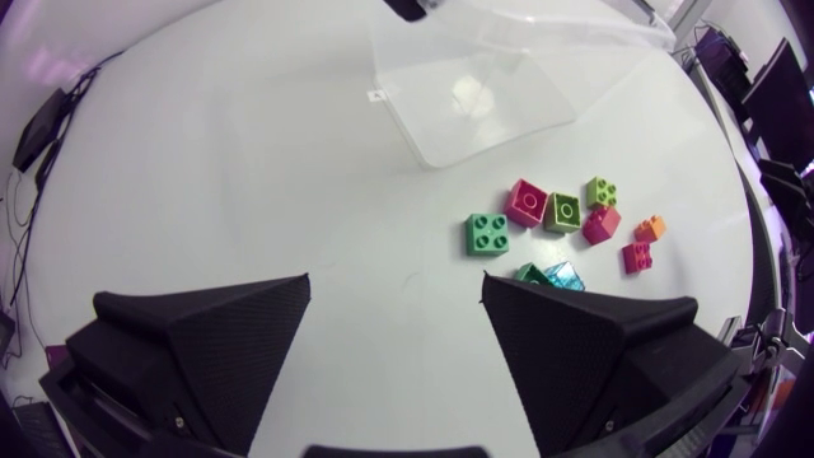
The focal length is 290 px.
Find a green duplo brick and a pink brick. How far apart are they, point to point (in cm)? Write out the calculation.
Green duplo brick: pixel (487, 234), depth: about 22.6 cm
Pink brick: pixel (600, 227), depth: about 22.5 cm
Gap in the image plane: about 12.1 cm
Depth gap = 22.6 - 22.5 = 0.1 cm
Total distance = sqrt(gap in the image plane^2 + depth gap^2) = sqrt(12.1^2 + 0.1^2) = 12.1 cm
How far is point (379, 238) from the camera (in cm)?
23.8
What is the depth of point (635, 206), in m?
0.269
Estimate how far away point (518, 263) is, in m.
0.237
